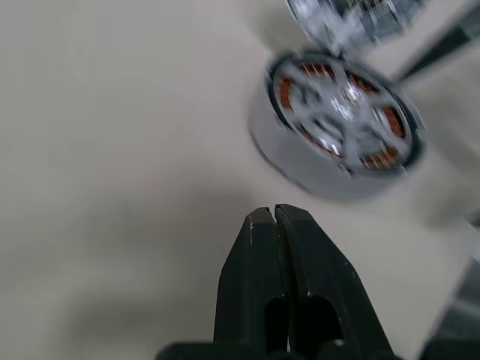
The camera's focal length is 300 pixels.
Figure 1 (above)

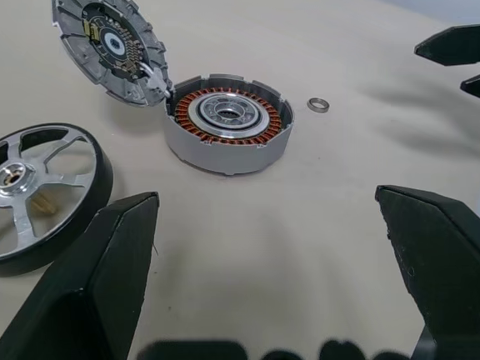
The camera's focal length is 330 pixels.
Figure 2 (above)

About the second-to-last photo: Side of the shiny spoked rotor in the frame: right.
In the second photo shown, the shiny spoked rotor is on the left.
